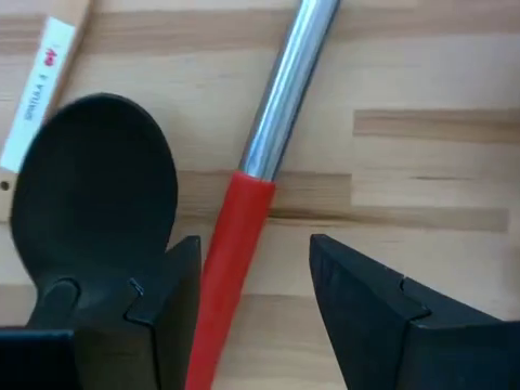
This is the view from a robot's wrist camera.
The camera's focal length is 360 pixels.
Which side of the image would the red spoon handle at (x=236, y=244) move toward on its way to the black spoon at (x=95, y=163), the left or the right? left
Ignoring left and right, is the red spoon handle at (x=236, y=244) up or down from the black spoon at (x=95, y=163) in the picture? down
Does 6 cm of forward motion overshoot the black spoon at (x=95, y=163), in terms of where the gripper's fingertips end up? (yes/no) yes
